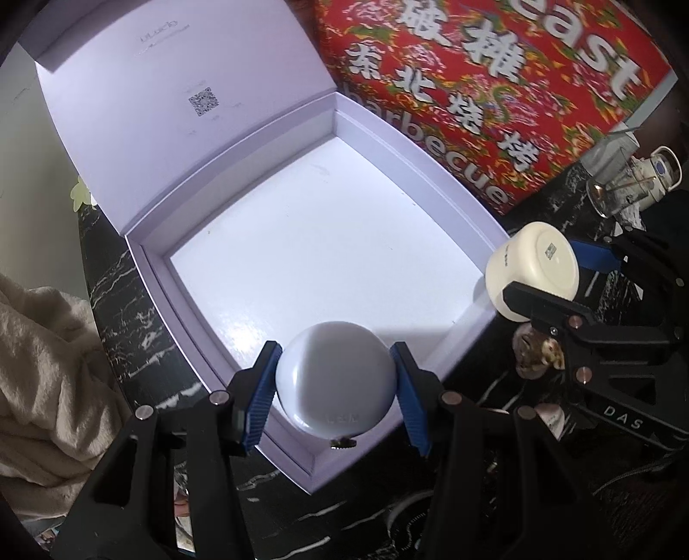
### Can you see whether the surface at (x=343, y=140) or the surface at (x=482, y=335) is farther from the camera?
the surface at (x=343, y=140)

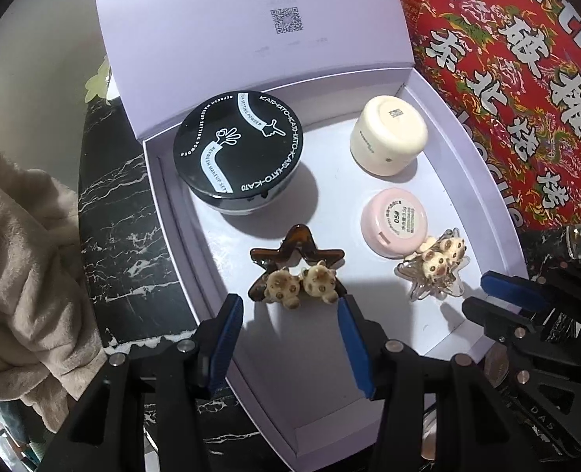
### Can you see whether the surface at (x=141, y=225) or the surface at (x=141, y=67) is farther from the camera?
the surface at (x=141, y=225)

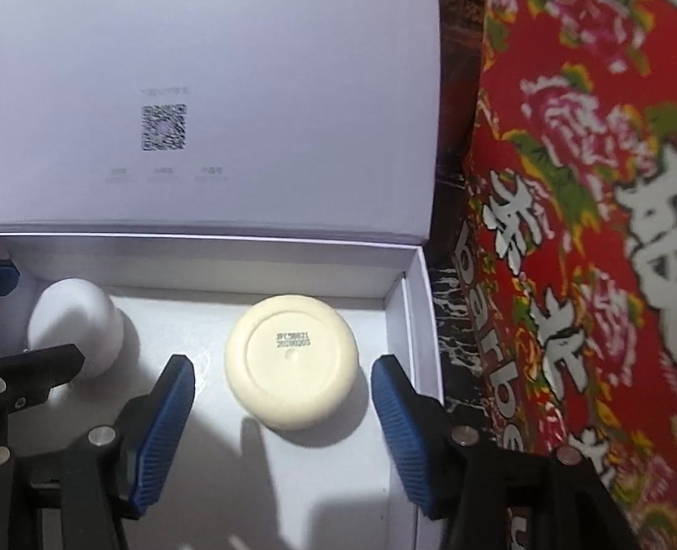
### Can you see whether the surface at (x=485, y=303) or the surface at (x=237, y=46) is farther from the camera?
the surface at (x=485, y=303)

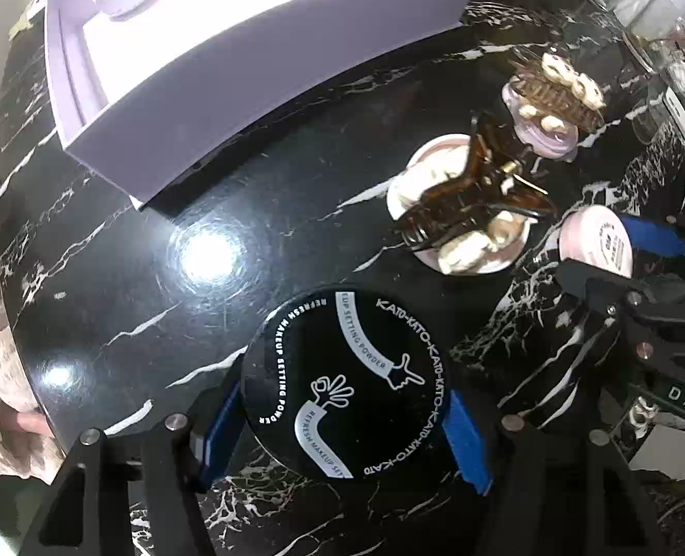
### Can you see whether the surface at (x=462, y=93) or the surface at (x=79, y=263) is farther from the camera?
the surface at (x=462, y=93)

